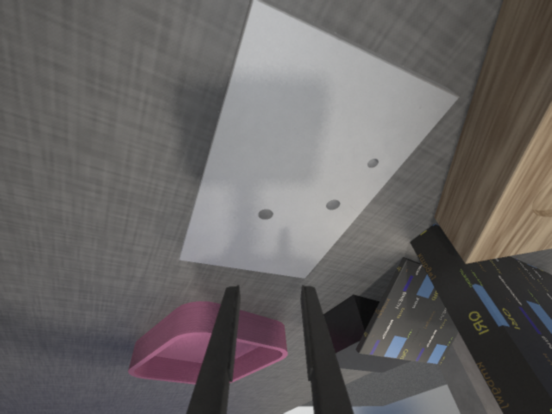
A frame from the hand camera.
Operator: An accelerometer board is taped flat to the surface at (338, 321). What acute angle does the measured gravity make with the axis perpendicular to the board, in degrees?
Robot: 90 deg
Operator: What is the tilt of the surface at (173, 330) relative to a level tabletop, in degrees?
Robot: 90 deg
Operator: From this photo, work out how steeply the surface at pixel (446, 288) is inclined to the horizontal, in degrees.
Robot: 90 deg
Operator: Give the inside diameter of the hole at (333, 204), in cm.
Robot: 0.9 cm
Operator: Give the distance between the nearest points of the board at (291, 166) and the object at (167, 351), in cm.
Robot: 7.7 cm
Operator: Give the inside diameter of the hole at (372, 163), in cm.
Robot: 0.6 cm
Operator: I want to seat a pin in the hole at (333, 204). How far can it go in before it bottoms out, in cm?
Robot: 0.7 cm
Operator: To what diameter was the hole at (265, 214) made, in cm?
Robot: 0.9 cm
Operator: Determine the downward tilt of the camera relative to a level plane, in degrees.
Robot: 45 deg
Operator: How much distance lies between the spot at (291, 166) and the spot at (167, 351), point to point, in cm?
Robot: 29.6 cm
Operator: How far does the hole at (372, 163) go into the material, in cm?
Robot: 0.4 cm
